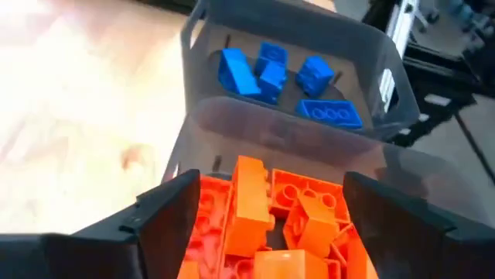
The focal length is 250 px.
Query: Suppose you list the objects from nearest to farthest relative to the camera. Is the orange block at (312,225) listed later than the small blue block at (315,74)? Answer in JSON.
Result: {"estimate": "no"}
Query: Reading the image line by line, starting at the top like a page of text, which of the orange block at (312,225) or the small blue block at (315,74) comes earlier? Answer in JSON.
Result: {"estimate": "the small blue block"}
